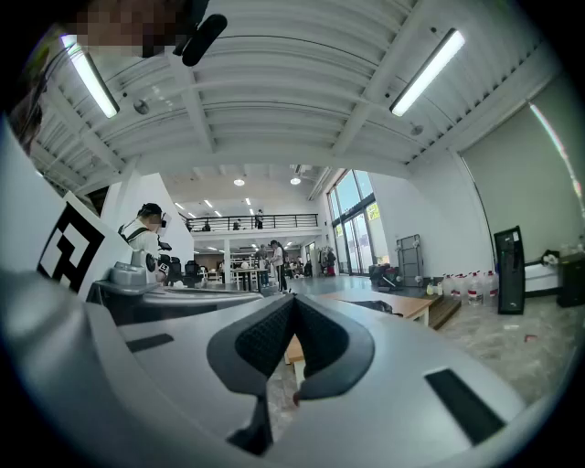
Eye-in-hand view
### Could you work out the distance between point (373,154) and point (295,138)? (in feet)
5.1 ft

### At what distance from the camera does point (373,154) appear? (in feet)
7.6 ft

### Give an estimate of the distance between point (350,173) and point (274,152). (in feet)
14.9 ft

### How far is point (350,173) from where the picture was taken? (in feet)
17.9 ft

### how far away is point (392,271) from the camera in this shot
(in feet)
9.9 ft

### Find the distance between point (343,138) and point (398,228). (in feet)
9.0 ft

### What's the z-distance of point (398,228) from the camera? (in feet)
10.3 ft

